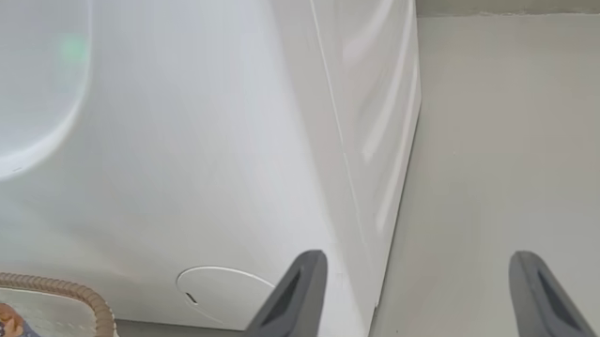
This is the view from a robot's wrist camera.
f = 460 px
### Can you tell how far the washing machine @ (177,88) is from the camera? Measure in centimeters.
25.1

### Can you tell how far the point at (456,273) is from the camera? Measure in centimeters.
44.9

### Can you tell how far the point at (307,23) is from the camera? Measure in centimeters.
23.8

